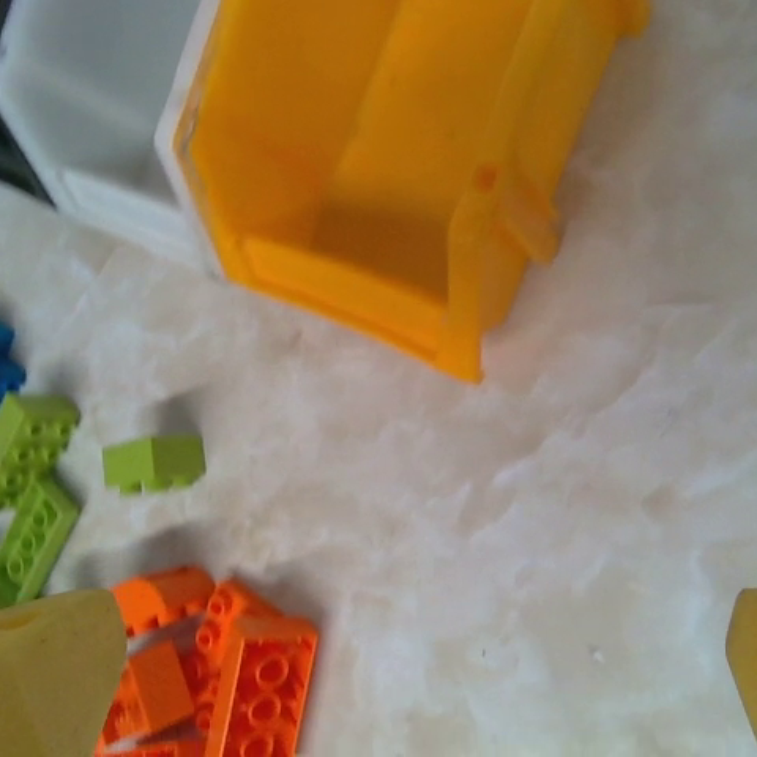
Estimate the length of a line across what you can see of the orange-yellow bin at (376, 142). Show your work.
Real size ≈ 14.0 cm
Opposite edges: (186, 43), (557, 191)
Size in pixels = √((557 - 186)² + (191 - 43)²) = 399 px
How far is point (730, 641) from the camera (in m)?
0.094
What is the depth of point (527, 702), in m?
0.227
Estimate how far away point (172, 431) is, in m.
0.311
